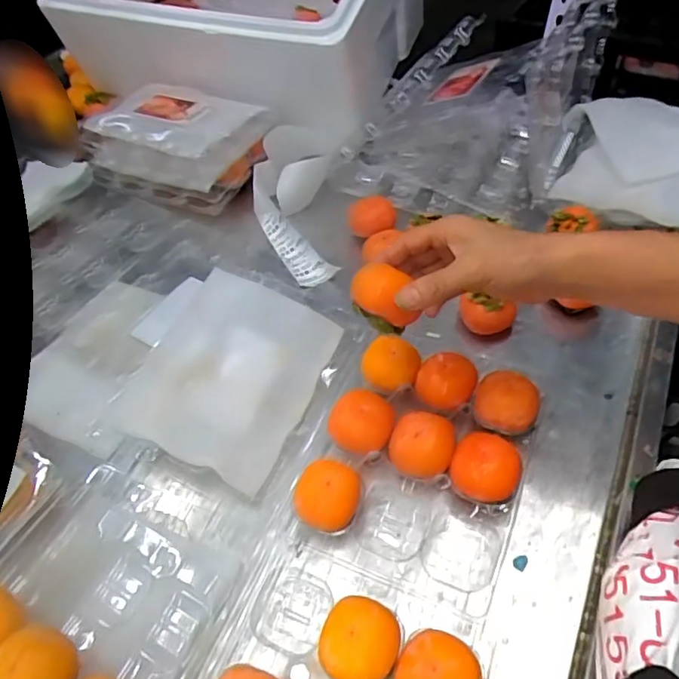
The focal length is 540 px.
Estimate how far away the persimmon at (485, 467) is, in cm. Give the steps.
Edges: (449, 468), (522, 468)
Real size ~ 6.0 cm
Size in pixels = 522 - 449 = 73 px
Distance from the camera = focal length * real size / size in pixels = 540 * 6.0 / 73 = 44.4 cm
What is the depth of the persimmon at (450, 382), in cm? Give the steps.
Edges: (415, 381), (478, 381)
Real size ~ 5.7 cm
Size in pixels = 478 - 415 = 63 px
Distance from the camera = focal length * real size / size in pixels = 540 * 5.7 / 63 = 48.9 cm
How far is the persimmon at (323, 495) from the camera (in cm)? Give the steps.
Edges: (327, 458), (327, 533)
Real size ~ 6.0 cm
Size in pixels = 533 - 458 = 75 px
Distance from the camera = focal length * real size / size in pixels = 540 * 6.0 / 75 = 43.2 cm
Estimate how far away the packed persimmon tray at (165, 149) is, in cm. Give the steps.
Edges: (81, 125), (252, 168)
Real size ~ 22.8 cm
Size in pixels = sqrt((252 - 81)**2 + (168 - 125)**2) = 176 px
Distance from the camera = focal length * real size / size in pixels = 540 * 22.8 / 176 = 70.0 cm
